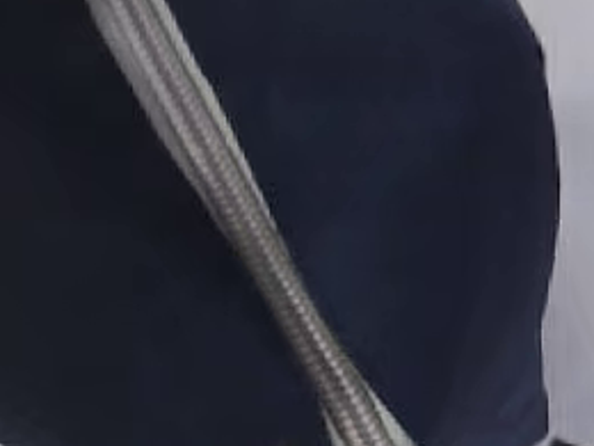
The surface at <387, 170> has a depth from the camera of 17.2 centimeters.
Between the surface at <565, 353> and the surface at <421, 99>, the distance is 19.8 centimeters.
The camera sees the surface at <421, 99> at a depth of 17.1 centimeters.
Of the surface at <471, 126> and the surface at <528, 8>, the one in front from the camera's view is the surface at <471, 126>.
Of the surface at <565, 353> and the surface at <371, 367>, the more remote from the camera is the surface at <565, 353>.
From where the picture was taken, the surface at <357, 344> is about 17.5 centimeters away.
